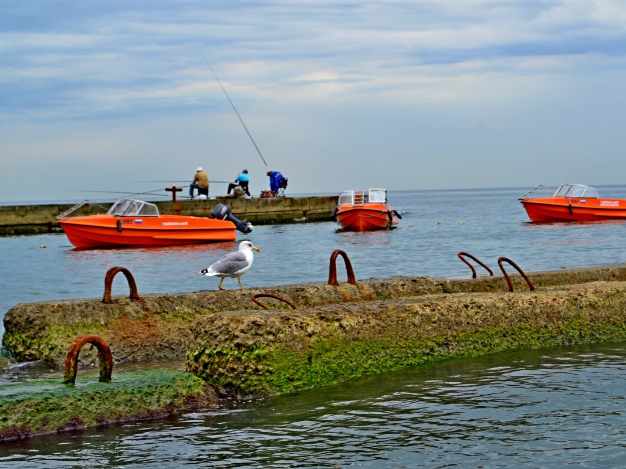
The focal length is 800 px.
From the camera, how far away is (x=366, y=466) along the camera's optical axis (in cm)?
517

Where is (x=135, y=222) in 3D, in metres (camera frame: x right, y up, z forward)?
(-6.61, 0.45, 29.75)

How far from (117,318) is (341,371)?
8.88ft

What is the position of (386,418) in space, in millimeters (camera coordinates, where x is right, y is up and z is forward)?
(571, -1425, 6204)

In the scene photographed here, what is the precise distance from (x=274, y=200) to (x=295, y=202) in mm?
2071

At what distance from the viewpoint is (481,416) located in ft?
20.4

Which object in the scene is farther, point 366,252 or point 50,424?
point 366,252

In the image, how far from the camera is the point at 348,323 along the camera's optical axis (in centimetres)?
719

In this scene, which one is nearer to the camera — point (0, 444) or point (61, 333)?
point (0, 444)

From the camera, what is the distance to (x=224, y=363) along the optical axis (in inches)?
261

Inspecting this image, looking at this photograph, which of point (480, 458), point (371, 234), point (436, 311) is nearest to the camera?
point (480, 458)

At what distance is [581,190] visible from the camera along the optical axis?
41169 millimetres

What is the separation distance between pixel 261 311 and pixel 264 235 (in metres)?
33.4

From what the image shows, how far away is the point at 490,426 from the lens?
5.99 meters

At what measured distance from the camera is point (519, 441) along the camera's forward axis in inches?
222

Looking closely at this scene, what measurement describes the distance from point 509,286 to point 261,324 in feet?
12.2

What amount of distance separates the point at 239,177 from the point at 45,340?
37477mm

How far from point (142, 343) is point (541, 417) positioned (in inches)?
169

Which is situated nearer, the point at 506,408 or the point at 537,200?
the point at 506,408

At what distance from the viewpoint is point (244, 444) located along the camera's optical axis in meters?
5.57

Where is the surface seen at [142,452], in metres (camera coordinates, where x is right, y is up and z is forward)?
(-1.15, -1.47, 5.39)

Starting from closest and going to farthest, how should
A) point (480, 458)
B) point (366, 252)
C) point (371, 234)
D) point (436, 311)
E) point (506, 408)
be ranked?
point (480, 458), point (506, 408), point (436, 311), point (366, 252), point (371, 234)

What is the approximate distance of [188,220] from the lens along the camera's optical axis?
30451 mm
